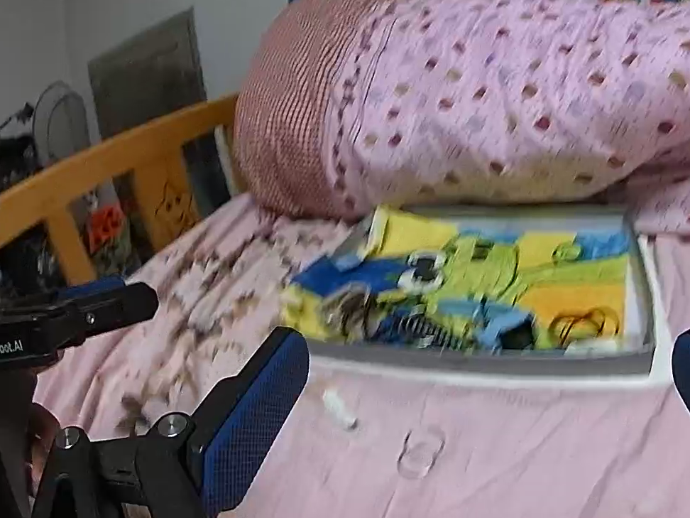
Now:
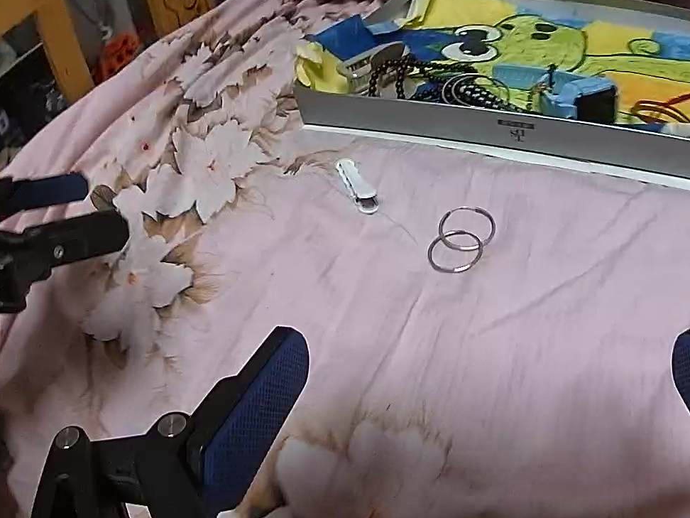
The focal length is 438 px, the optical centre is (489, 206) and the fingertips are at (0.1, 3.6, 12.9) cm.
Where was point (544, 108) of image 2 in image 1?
[475, 344]
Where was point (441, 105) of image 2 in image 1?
[397, 346]
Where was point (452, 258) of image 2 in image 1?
[415, 466]
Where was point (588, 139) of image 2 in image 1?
[511, 365]
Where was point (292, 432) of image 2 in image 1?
out of view
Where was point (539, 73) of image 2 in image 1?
[473, 306]
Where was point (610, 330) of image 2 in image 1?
[527, 508]
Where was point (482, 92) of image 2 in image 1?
[430, 324]
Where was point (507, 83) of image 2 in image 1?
[450, 313]
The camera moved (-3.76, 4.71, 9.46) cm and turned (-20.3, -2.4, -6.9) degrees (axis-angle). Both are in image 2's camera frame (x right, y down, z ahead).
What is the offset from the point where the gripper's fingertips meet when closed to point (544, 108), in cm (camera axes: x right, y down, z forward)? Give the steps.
Match in image 1: (475, 344)
Lens distortion: too large to triangulate
Depth by eye ≈ 28.8 cm
Right of the camera ≈ 3.7 cm
Down from the camera ≈ -6.6 cm
From the fingertips = (right, down, depth) − fingertips = (3.7, -6.6, 28.8) − (0.1, 3.6, 12.9) = (3.6, -10.2, 15.9) cm
Would the fingertips close on that exact spot? no
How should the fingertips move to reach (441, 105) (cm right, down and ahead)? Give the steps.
Match in image 1: (397, 346)
Lens distortion: too large to triangulate
Depth by eye ≈ 27.8 cm
Right of the camera ≈ -3.1 cm
Down from the camera ≈ -6.6 cm
From the fingertips = (right, down, depth) − fingertips = (-3.1, -6.6, 27.8) − (0.1, 3.6, 12.9) = (-3.2, -10.2, 14.9) cm
Would the fingertips close on that exact spot? no
